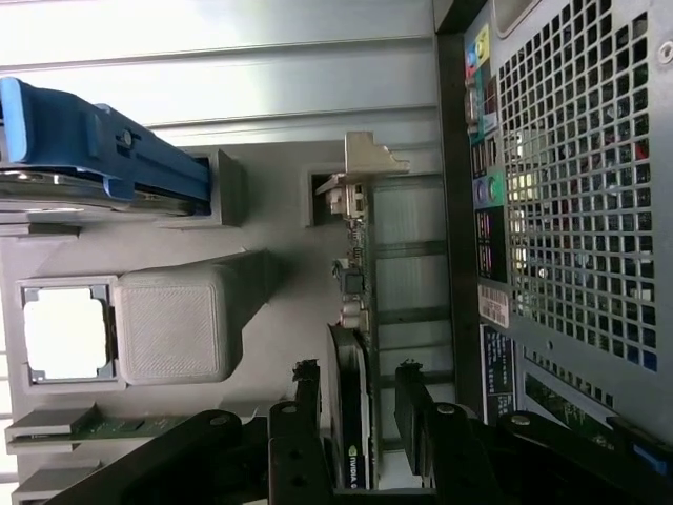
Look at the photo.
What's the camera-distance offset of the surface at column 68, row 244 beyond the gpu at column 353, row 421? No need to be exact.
It's 7 cm farther away.
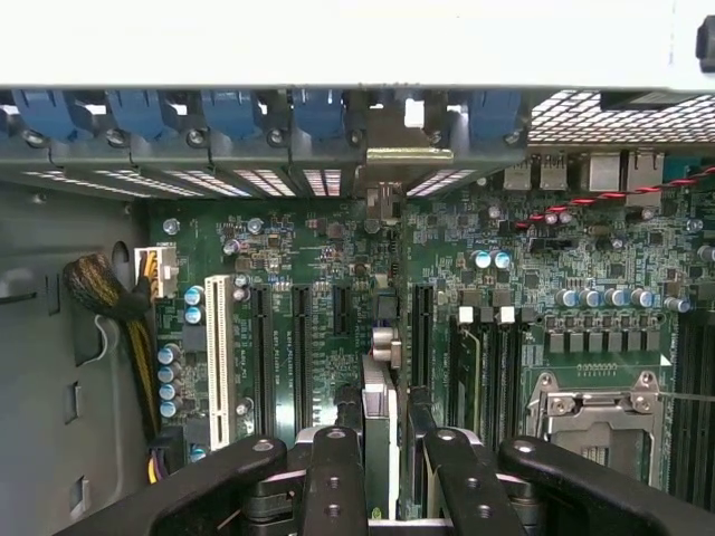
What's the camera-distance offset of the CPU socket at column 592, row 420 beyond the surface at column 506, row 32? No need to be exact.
It's 16 cm farther away.
